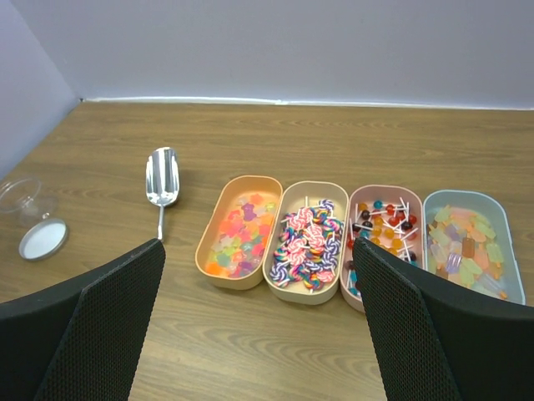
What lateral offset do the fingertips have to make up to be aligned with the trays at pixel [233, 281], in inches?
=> 1.6 in to the left.
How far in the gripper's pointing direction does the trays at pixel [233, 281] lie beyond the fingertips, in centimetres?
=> 12.3 cm.
